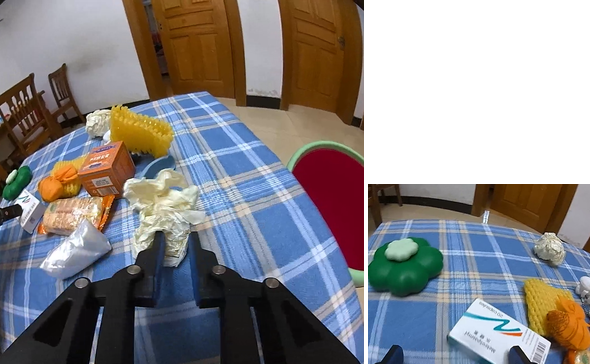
the white capsule box located at (496, 338) → the point at (480, 267) length: 4.4in
shallower of the point at (477, 231) and the white capsule box located at (496, 338): The white capsule box located at (496, 338)
estimated depth of the point at (371, 295): 5.8in
measured distance the point at (486, 262) to the point at (491, 328): 4.5in
depth to the point at (480, 267): 8.5in
